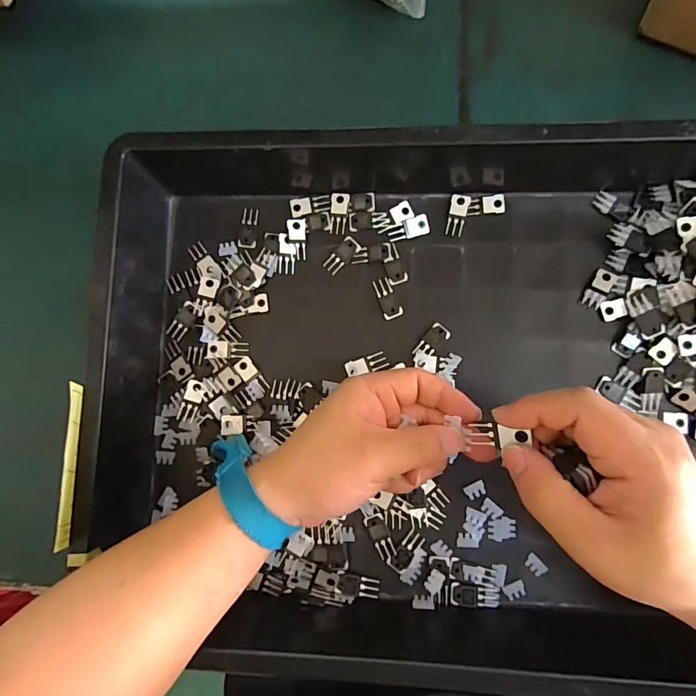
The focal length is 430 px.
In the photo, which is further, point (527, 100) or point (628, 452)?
point (527, 100)

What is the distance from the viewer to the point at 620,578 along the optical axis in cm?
20.1

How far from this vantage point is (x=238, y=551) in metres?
0.245

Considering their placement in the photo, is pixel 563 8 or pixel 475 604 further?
pixel 563 8

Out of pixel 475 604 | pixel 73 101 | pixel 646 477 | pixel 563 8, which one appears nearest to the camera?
pixel 646 477

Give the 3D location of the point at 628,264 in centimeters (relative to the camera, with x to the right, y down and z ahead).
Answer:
(22.6, -6.7, 34.3)

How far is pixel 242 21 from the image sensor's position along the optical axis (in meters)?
0.418

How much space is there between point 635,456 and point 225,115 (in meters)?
0.426

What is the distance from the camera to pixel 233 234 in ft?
1.220

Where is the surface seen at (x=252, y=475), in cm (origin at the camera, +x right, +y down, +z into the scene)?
(-5.6, 7.4, 24.7)

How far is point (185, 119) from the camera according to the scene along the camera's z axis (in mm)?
413

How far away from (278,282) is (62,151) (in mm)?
256

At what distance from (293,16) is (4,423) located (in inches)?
18.70

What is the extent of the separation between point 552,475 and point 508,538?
14.5 cm

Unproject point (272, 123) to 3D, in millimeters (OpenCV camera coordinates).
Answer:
(-71, -211, 400)

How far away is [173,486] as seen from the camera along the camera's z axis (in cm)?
35.5

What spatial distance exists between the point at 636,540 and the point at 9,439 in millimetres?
490

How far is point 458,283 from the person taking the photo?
356 mm

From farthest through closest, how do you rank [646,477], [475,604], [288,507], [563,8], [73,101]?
[73,101], [563,8], [475,604], [288,507], [646,477]

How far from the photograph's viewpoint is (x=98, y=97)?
41.7 cm

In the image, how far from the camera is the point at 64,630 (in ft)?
0.736

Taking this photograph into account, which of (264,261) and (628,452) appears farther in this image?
(264,261)
